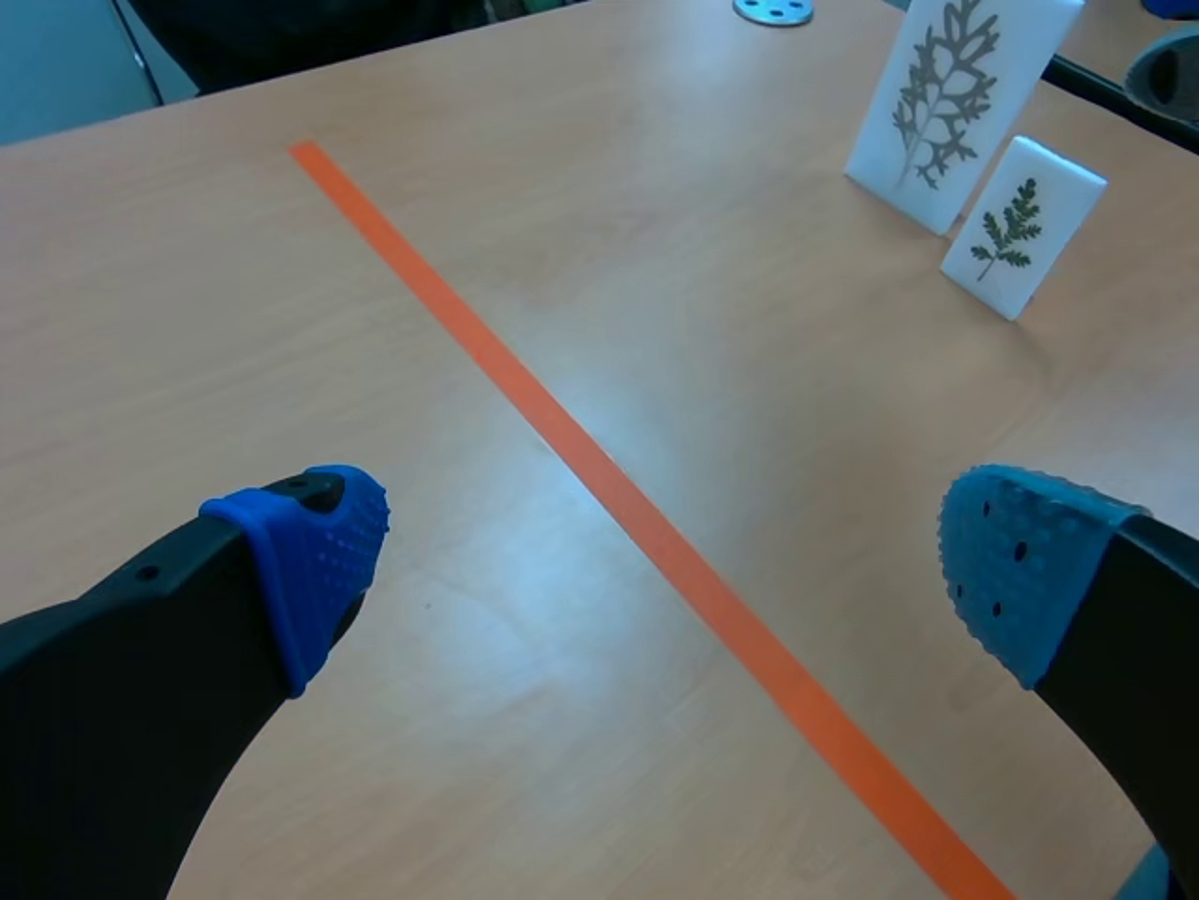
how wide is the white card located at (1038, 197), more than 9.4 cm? nope
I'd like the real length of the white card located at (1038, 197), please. 8.6 cm
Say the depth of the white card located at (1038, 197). 38.2 cm
